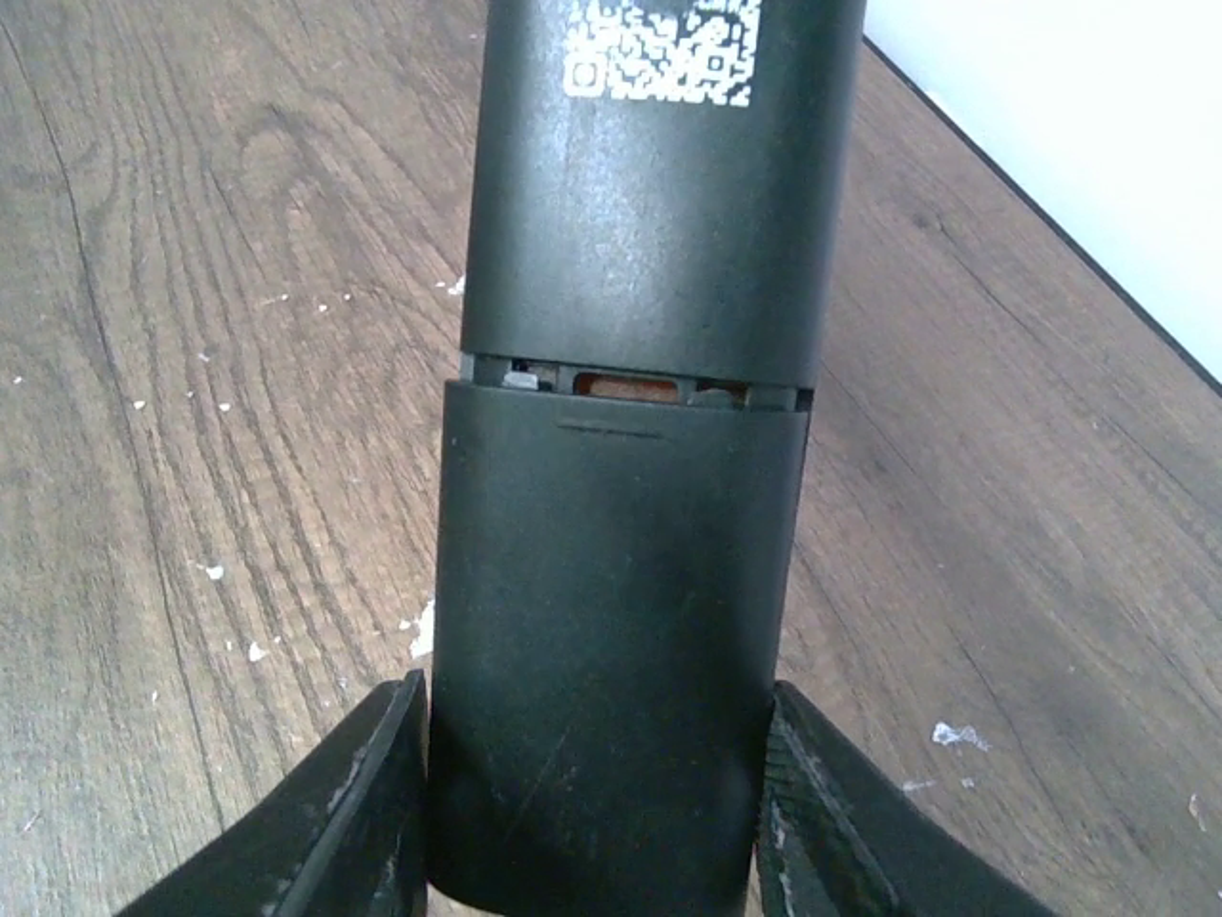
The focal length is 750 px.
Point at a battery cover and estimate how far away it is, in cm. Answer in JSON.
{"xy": [608, 633], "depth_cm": 7.8}
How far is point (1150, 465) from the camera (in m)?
0.377
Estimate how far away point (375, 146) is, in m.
0.379
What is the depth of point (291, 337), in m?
0.309
